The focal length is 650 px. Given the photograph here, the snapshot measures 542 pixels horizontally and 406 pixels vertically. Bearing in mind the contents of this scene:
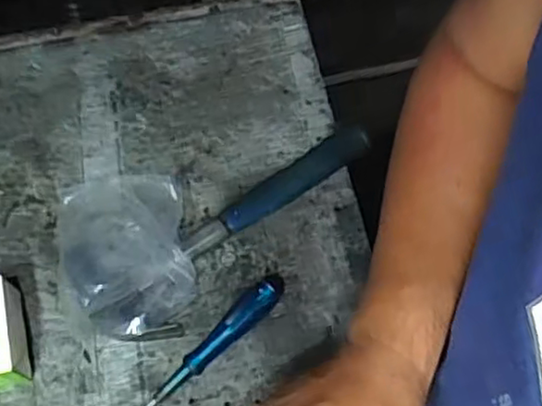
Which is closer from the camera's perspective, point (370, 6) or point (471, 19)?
point (471, 19)

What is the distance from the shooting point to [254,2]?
2.617ft

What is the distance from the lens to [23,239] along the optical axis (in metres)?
0.658

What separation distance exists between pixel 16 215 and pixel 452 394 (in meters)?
0.475

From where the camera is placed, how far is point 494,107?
1.353 feet

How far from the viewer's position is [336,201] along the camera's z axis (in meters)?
0.669

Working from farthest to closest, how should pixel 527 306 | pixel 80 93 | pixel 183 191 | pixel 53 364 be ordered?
pixel 80 93, pixel 183 191, pixel 53 364, pixel 527 306

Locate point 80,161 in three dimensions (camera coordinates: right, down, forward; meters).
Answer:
(-0.207, -0.045, 0.698)

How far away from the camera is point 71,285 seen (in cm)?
59.5

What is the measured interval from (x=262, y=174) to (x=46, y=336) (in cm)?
26.9

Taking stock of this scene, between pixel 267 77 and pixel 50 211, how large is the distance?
0.933ft

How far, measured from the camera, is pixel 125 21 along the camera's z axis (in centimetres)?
79.1

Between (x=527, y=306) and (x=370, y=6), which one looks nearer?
(x=527, y=306)

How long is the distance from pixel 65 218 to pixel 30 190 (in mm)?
53

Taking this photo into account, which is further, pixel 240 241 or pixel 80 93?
pixel 80 93

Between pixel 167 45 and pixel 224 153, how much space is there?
6.45 inches

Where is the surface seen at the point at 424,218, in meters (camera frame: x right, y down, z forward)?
(0.100, 0.010, 0.426)

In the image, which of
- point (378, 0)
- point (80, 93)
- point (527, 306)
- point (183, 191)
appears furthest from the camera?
point (378, 0)

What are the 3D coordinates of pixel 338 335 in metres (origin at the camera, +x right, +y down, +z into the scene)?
(0.063, 0.125, 0.611)

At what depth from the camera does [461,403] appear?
0.390 m

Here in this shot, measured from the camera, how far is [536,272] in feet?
1.021

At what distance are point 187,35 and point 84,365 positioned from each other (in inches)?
15.69

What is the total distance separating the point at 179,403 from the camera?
1.914 feet
